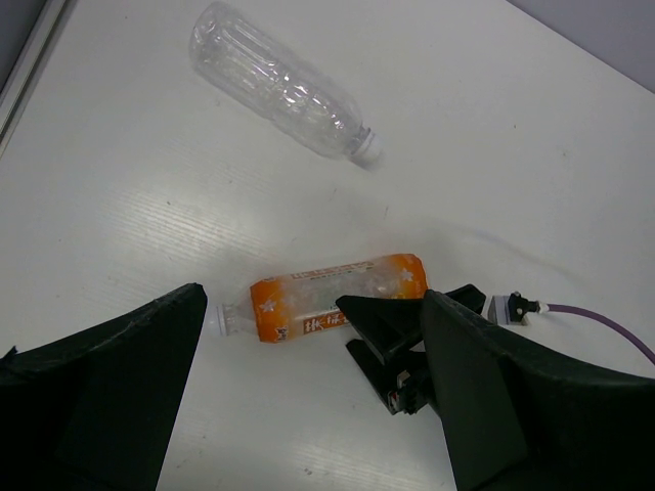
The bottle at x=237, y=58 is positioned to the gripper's left.
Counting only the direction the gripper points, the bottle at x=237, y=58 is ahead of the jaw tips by thirty centimetres.
